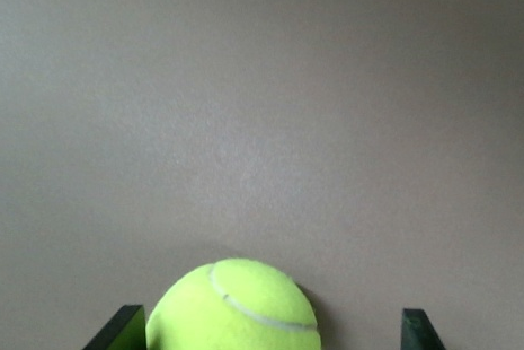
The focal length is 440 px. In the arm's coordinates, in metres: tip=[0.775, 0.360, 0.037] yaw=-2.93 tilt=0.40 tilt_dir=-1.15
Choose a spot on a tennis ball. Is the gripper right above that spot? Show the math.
Tennis ball: at (233, 339)
Where the gripper would land: (277, 318)
Gap right in the image ~ -0.012 m
Gap up in the image ~ -0.006 m
Image right, in the arm's axes = (cos(yaw), sin(yaw)) = (cos(-2.93), sin(-2.93)) = (-0.978, -0.210)
Image up, in the arm's axes = (-sin(yaw), cos(yaw)) = (0.210, -0.978)
Move = gap right * image right + gap up * image up = -0.012 * (-0.978, -0.210) + (-0.006) * (0.210, -0.978) = (0.010, 0.008) m
Goal = tip + move = (0.775, 0.360) + (0.010, 0.008) = (0.785, 0.368) m
Length of the move = sqrt(0.010**2 + 0.008**2) = 0.013 m
Lined up (within 0.02 m)? 0.013 < 0.02, so yes
